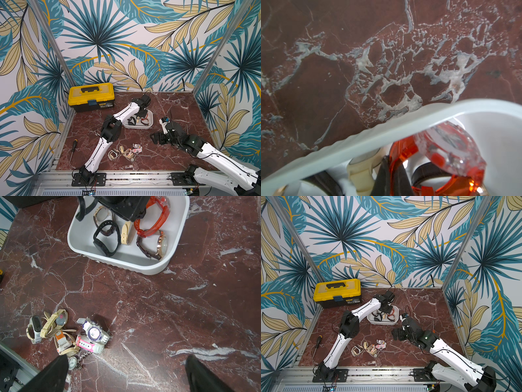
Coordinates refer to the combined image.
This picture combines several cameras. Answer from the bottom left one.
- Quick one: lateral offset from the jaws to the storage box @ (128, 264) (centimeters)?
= right by 0.6
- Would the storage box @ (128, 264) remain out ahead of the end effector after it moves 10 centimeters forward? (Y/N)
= Y
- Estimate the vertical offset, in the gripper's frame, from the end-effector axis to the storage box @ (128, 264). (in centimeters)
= up by 3.1
